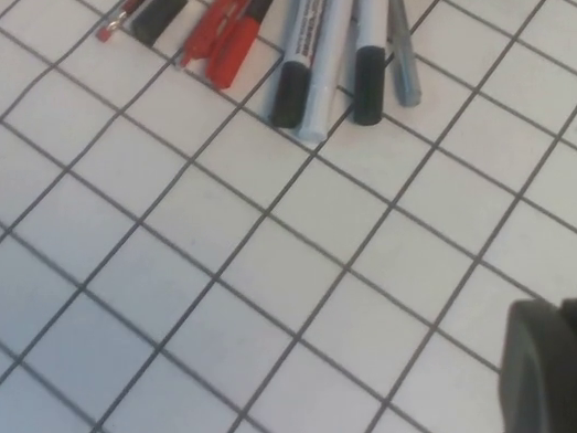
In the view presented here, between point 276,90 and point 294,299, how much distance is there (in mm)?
115

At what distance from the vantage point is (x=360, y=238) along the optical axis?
320 millimetres

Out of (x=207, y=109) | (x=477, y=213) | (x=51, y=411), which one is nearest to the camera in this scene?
(x=51, y=411)

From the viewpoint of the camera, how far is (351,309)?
12.04 inches

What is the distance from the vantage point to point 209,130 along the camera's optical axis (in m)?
0.345

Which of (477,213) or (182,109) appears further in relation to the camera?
(182,109)

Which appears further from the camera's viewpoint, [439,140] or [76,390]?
[439,140]

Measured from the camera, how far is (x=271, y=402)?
290 mm

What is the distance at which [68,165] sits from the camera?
1.115 ft

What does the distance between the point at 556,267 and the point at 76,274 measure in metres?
0.225

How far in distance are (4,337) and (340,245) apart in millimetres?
159

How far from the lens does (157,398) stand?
29.3cm

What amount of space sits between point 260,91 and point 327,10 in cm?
5.6

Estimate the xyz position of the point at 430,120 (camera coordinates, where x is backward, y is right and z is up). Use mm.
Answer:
(-345, 74, 50)

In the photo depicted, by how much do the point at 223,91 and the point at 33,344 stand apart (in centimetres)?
15.6

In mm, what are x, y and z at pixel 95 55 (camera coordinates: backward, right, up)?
(-364, -104, 87)

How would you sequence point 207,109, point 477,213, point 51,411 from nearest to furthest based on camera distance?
point 51,411
point 477,213
point 207,109

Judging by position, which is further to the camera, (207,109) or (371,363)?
(207,109)

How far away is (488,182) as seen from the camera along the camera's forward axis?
330 mm

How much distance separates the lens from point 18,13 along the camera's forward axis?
376mm

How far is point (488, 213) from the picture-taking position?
1.061 feet

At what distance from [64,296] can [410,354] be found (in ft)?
0.529

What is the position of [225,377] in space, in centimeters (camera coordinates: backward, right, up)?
(-29.5, -2.8, -7.1)
